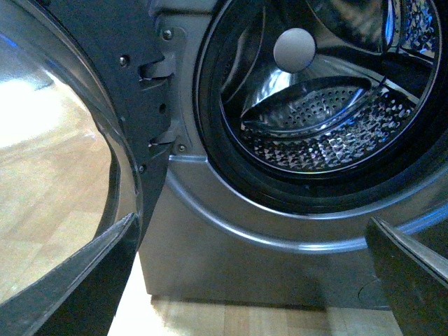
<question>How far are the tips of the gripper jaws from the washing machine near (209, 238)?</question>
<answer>0.411 meters</answer>
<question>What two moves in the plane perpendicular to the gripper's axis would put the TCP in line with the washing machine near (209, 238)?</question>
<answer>left: 0.035 meters; down: 0.285 meters</answer>
